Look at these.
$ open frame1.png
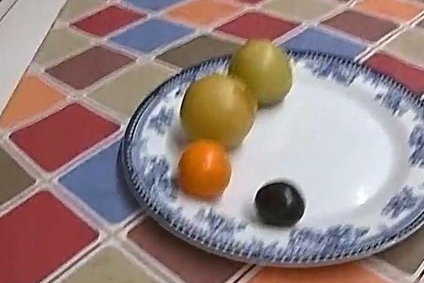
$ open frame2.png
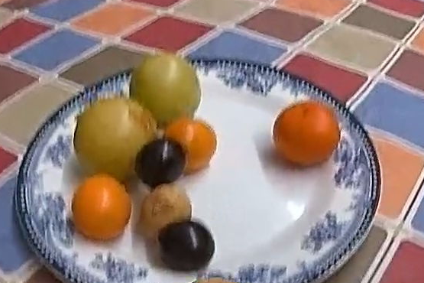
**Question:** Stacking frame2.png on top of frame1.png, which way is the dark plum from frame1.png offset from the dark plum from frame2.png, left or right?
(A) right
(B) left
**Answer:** A

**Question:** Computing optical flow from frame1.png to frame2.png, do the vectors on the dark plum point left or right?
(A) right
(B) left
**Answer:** B

